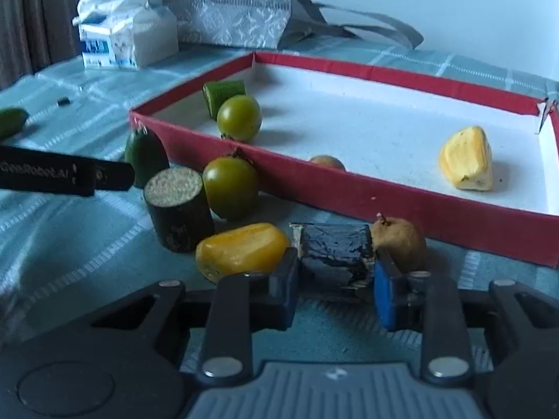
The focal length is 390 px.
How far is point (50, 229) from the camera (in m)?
0.196
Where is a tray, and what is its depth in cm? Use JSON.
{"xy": [388, 122], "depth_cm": 33.9}
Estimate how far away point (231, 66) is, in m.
0.382
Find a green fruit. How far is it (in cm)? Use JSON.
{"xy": [238, 117], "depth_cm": 28.1}
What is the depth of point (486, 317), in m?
0.081
